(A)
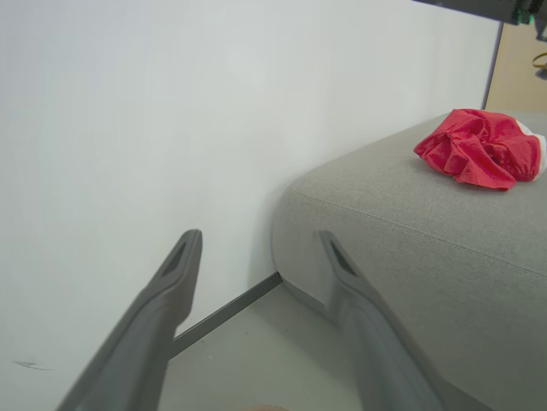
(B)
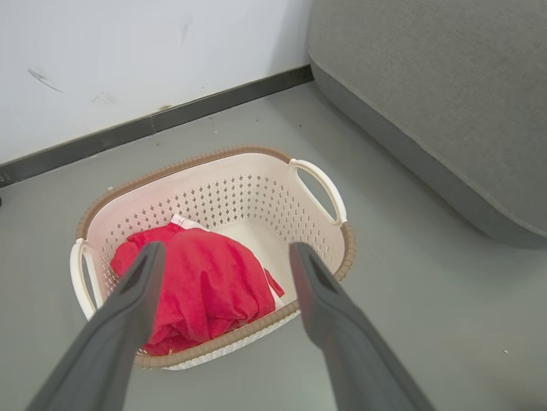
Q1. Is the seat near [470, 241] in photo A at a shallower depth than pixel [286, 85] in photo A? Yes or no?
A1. Yes

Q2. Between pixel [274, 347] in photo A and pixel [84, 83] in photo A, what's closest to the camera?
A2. Pixel [84, 83] in photo A

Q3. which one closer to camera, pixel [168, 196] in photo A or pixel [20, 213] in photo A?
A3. Pixel [20, 213] in photo A

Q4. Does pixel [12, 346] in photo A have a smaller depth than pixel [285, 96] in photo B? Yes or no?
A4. Yes

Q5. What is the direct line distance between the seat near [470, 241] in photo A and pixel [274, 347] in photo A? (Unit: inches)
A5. Approximately 17.4 inches

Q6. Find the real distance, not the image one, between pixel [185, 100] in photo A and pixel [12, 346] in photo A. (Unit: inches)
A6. Approximately 18.0 inches

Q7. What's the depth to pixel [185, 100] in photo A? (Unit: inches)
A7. Approximately 17.7 inches

